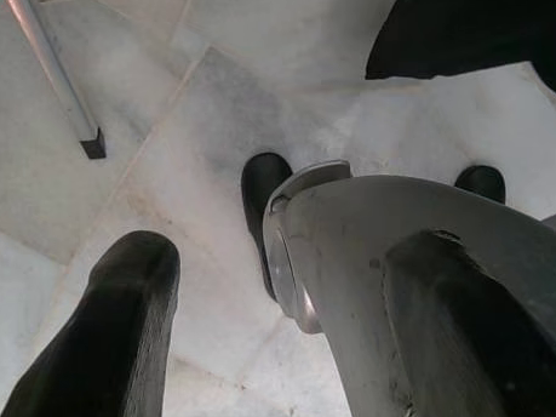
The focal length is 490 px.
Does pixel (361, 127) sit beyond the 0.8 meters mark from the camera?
no
